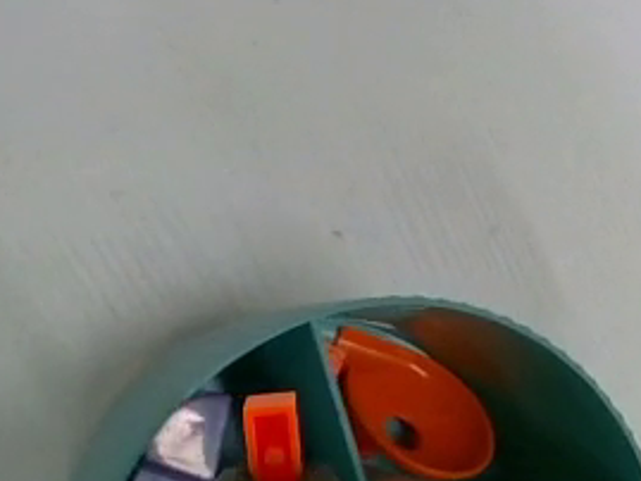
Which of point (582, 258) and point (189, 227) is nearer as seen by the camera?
point (189, 227)

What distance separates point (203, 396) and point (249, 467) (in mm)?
89

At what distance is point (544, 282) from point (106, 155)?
15.6cm

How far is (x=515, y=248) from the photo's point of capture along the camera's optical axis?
0.331m

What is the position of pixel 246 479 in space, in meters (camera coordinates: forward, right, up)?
(0.133, -0.011, -0.035)

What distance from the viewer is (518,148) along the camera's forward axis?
33.5 cm

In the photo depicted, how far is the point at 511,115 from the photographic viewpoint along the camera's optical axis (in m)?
0.335

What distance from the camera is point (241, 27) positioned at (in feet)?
0.994

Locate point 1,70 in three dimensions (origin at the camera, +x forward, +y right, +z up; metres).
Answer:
(0.276, -0.091, 0.048)

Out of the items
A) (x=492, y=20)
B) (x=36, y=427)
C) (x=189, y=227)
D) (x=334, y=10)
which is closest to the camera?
(x=36, y=427)

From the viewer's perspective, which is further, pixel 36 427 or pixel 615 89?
pixel 615 89

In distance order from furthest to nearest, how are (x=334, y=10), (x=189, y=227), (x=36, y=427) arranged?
(x=334, y=10)
(x=189, y=227)
(x=36, y=427)

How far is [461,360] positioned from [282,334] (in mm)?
72

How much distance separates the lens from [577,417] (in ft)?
0.786

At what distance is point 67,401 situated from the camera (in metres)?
0.273

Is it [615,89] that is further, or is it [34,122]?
[615,89]

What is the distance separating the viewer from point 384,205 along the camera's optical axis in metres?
0.315

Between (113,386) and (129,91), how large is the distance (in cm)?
8.8

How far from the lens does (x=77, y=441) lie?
27.3 cm

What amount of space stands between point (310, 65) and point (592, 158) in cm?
11.0

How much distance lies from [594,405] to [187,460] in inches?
3.97

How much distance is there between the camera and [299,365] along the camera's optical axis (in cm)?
20.6

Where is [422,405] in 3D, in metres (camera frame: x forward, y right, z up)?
(0.266, 0.029, -0.047)
